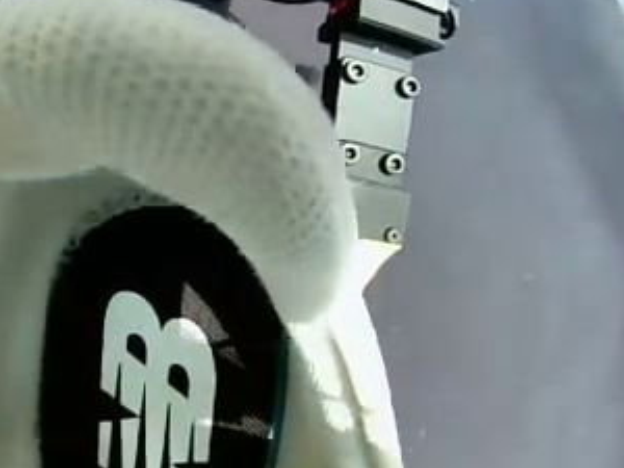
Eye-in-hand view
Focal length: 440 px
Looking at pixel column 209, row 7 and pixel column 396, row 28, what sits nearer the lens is pixel column 396, row 28.
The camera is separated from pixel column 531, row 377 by 179 millimeters.
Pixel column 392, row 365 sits 156 millimeters from the camera.
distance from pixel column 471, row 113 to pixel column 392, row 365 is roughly 121 millimeters
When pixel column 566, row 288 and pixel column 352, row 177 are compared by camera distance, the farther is pixel column 566, row 288.
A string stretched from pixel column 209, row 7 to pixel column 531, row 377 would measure 208 millimeters.
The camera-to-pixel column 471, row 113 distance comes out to 194 millimeters.
